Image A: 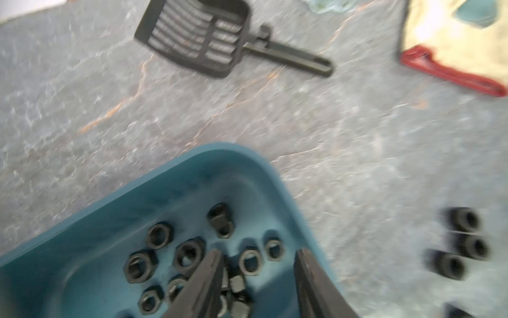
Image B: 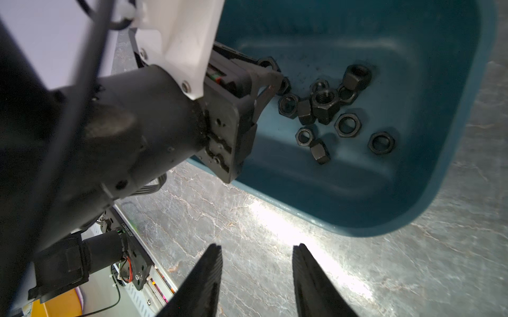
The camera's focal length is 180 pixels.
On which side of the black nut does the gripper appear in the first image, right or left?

right

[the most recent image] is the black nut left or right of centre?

right

